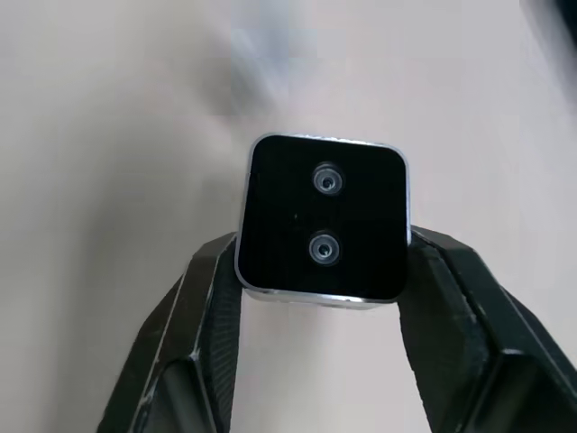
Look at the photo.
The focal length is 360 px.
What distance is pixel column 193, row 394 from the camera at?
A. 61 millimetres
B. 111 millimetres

A

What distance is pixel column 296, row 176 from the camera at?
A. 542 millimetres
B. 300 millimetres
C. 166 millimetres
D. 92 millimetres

D

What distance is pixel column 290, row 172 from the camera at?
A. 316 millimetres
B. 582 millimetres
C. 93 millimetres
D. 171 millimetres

C

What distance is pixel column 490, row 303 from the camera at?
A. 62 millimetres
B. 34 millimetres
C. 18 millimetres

A

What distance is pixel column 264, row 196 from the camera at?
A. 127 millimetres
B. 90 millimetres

B

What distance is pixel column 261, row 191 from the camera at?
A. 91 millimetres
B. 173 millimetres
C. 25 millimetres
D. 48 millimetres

A

